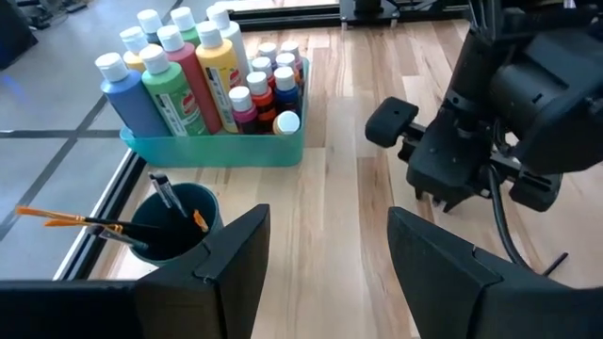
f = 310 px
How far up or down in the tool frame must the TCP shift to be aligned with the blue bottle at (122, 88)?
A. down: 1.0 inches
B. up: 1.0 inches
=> B
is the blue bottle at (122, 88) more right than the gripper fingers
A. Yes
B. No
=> B
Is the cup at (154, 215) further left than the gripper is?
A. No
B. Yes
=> B
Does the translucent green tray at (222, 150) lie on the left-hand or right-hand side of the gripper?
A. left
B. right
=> A
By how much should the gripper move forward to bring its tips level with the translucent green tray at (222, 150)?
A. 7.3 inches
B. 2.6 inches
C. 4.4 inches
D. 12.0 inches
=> D
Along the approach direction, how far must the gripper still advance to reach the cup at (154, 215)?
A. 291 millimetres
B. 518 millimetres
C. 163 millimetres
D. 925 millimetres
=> C
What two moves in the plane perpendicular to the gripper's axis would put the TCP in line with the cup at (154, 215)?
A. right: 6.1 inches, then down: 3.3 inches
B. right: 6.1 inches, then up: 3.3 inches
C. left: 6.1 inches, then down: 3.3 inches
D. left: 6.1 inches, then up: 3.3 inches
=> C
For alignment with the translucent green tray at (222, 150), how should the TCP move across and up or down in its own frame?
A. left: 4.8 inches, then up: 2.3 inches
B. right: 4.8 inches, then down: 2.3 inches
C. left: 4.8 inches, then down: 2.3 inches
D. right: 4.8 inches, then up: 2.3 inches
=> C
